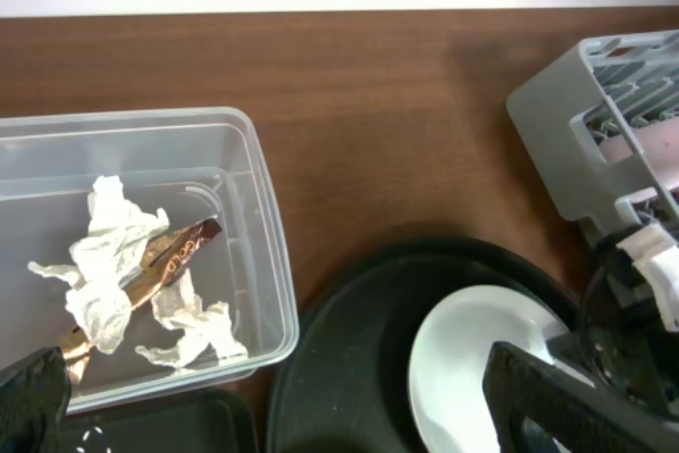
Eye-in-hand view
1. Which side would I find the brown wrapper near [174, 252] on relative to my fingers, left or right?
1. right 2. left
2. left
2. Work out how far left or right the napkin near [114, 274] is from the claw.
1. 125 millimeters to the left 2. 125 millimeters to the right
1. 125 millimeters to the left
3. How much approach distance remains between the fingertips and the brown wrapper near [174, 252]?
1. 229 millimeters 2. 134 millimeters 3. 46 millimeters 4. 79 millimeters
1. 229 millimeters
